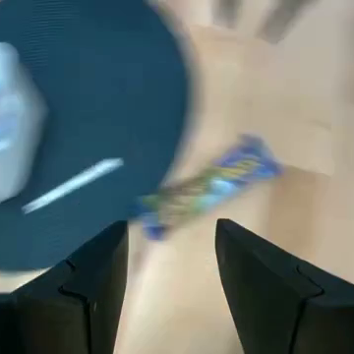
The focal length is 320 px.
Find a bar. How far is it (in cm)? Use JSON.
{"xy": [211, 185], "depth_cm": 30.1}
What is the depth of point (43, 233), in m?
0.315
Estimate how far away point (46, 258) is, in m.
0.305
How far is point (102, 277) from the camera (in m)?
0.069
